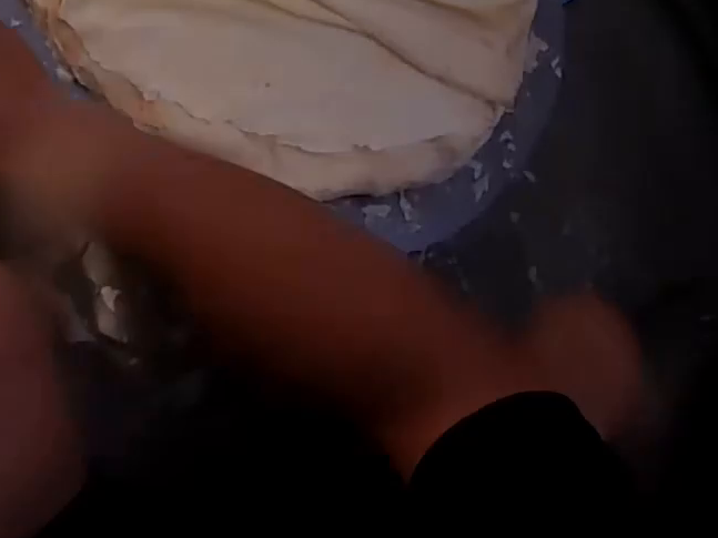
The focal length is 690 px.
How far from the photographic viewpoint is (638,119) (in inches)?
46.33

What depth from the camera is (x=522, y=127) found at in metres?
0.665

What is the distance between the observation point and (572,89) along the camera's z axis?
1120mm

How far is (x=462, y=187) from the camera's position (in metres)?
0.622

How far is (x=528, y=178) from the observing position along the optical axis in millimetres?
1080

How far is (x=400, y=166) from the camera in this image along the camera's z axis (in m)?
0.560

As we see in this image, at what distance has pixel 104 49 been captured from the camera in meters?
0.468
